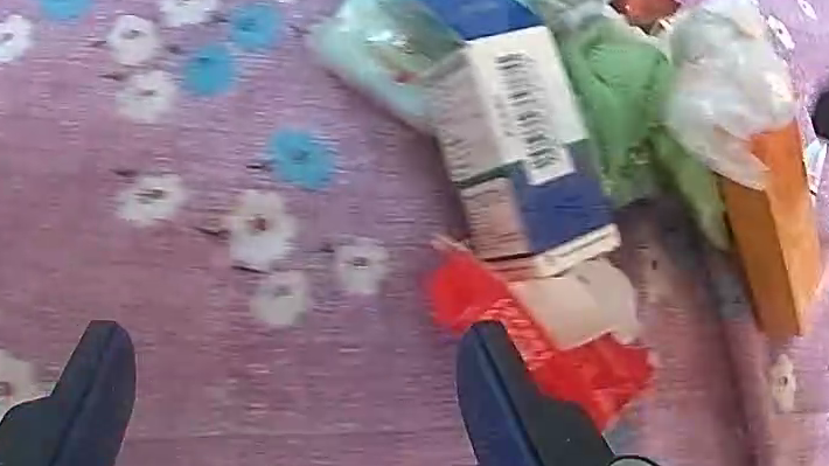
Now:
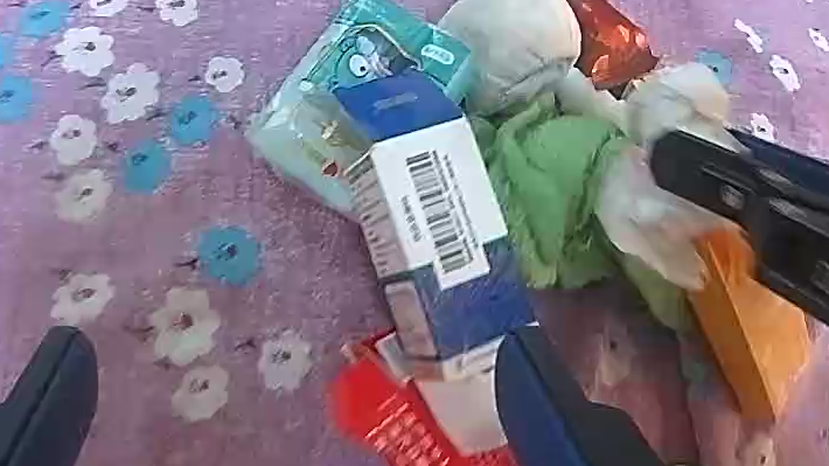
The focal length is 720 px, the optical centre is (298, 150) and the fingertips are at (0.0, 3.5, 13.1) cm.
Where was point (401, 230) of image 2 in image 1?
[494, 126]
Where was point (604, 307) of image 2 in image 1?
[646, 226]
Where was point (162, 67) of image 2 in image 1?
out of view
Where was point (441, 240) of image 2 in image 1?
[531, 137]
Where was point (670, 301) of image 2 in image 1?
[716, 217]
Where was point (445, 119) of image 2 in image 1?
[527, 25]
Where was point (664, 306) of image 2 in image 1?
[711, 221]
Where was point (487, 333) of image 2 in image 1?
[575, 229]
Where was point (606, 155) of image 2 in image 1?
[662, 74]
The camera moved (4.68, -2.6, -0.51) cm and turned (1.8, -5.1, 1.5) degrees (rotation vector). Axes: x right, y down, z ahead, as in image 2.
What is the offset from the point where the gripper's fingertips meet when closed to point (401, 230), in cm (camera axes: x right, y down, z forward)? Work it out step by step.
Match in image 1: (494, 126)
Lens distortion: small
With the camera's turn undone = (494, 126) rotated by (-1.8, 5.1, -1.5) degrees = (564, 142)
Shift in x = 564 - 401 = 163 px
Pixels from centre = 564 - 298 = 266 px
Depth = (focal length · move right - pixels from centre · move ahead) / shift = (720 · 4.68 - 266 · (-0.51)) / 163 = (3369.6 - (-135.66)) / 163 = 3505.26 / 163 = 21.5 cm
Right of the camera = (x - centre x) · depth / focal length = (401 - 298) · 21.5 / 720 = 3.1 cm
Down from the camera = (y - centre y) · depth / focal length = (230 - 150) · 21.5 / 720 = 2.4 cm
From the fingertips = (right, down, depth) - fingertips = (3.1, 2.4, 21.5) - (0.0, 3.5, 13.1) = (3.1, -1.1, 8.4) cm
Between the fingers? no
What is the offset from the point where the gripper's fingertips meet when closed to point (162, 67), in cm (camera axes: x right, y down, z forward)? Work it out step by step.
Match in image 1: out of view, so can't triangulate
Estimated depth ≈ 28.5 cm
Right of the camera ≈ -5.5 cm
Down from the camera ≈ -3.4 cm
From the fingertips = (right, down, depth) - fingertips = (-5.5, -3.4, 28.5) - (0.0, 3.5, 13.1) = (-5.5, -6.9, 15.4) cm
Between the fingers? no
